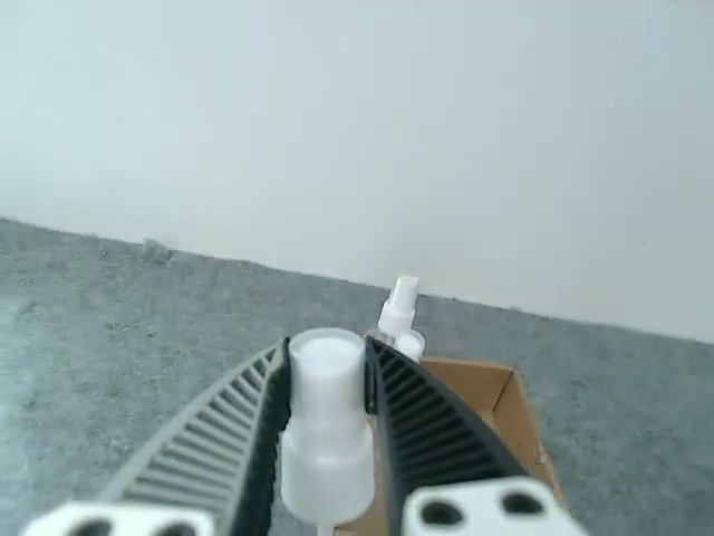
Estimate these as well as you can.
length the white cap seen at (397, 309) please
About 1.7 in.
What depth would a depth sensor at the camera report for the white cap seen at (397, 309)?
About 13.3 in.
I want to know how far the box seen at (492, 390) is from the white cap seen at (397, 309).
About 6.0 in.
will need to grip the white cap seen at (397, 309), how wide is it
About 0.8 in.
